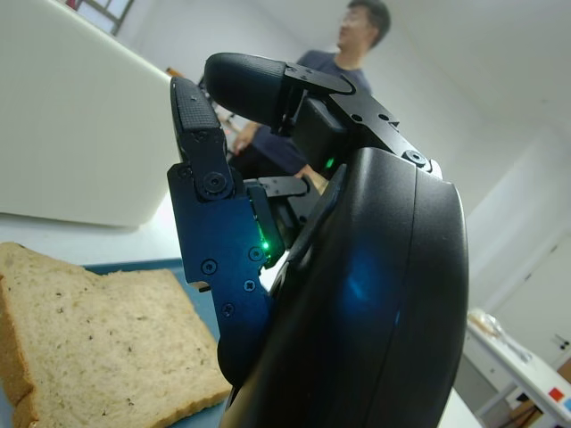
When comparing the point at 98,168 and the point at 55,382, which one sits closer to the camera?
the point at 55,382

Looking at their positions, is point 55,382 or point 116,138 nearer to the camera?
point 55,382

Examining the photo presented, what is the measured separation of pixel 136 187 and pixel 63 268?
102 millimetres

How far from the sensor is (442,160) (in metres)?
2.864

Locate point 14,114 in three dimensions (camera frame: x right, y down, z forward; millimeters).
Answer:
(-173, -63, 172)

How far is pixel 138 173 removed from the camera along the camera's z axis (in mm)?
261

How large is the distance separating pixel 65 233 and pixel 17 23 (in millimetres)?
158

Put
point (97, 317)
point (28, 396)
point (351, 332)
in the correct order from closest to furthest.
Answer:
point (351, 332) < point (28, 396) < point (97, 317)

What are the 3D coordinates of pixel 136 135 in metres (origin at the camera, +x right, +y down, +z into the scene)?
(-0.125, -0.067, 0.239)

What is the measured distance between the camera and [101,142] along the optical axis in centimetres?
22.0

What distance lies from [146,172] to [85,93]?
0.088 meters

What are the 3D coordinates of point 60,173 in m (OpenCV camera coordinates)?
(-0.172, -0.030, 0.211)

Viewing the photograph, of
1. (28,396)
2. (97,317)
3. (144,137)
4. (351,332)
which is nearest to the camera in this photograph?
(351,332)

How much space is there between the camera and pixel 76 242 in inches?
9.11

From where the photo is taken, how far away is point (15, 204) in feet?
0.656

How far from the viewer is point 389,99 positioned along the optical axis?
266.5 cm

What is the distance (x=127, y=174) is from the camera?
25.3cm

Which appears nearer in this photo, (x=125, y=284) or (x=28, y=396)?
(x=28, y=396)

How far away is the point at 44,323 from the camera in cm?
15.1

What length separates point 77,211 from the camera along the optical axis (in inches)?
9.31

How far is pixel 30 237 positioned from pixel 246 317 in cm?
22.8

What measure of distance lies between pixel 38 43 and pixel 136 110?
0.073 meters

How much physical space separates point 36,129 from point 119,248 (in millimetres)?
125
